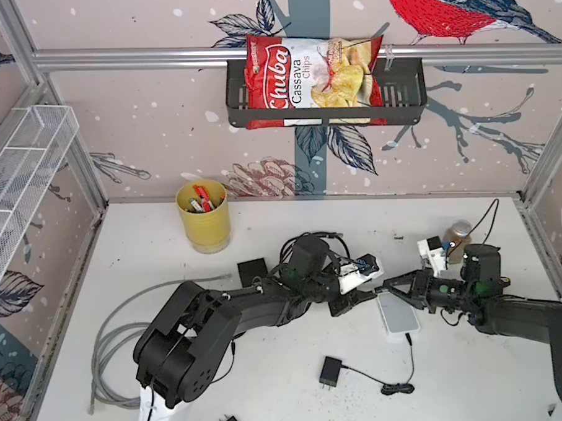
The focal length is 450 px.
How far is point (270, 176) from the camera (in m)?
1.225
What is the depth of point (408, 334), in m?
0.958
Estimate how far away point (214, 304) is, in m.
0.594
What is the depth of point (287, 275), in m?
0.807
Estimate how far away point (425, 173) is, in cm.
122.4
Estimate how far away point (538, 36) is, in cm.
94.3
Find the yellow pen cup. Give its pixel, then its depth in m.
(205, 213), 1.003 m
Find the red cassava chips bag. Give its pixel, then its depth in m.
(280, 72), 0.888 m
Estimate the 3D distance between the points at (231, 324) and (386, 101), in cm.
62.3
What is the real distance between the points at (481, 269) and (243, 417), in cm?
51.8
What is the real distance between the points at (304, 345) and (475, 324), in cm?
35.3
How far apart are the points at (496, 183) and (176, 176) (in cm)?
87.9
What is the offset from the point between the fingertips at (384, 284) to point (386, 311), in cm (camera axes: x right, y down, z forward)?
1.5, 6.4, 4.6
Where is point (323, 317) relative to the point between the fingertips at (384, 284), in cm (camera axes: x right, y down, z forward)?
-13.1, 5.9, -5.0
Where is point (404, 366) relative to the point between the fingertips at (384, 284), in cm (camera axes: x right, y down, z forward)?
3.9, 16.8, -0.7
